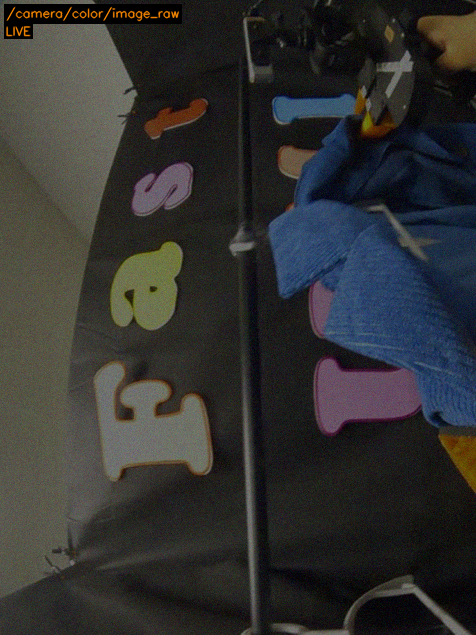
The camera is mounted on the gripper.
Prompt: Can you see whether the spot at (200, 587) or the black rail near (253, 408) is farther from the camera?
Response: spot at (200, 587)

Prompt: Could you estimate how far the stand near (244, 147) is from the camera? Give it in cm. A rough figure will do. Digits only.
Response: 43

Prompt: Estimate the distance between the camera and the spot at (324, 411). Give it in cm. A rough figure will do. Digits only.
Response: 65

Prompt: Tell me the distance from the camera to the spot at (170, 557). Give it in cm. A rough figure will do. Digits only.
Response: 63

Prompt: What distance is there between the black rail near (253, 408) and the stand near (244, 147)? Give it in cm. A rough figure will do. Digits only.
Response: 33

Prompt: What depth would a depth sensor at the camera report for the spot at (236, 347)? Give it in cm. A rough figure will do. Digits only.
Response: 74

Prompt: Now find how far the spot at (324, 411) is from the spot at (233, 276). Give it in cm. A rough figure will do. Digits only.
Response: 36

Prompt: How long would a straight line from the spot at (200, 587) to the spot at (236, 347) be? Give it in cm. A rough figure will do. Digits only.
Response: 48

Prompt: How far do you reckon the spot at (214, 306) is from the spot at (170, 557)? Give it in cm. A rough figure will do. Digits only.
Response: 55

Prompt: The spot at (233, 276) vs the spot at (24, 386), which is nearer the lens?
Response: spot at (233, 276)

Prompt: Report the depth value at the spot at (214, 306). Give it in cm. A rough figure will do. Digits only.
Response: 79

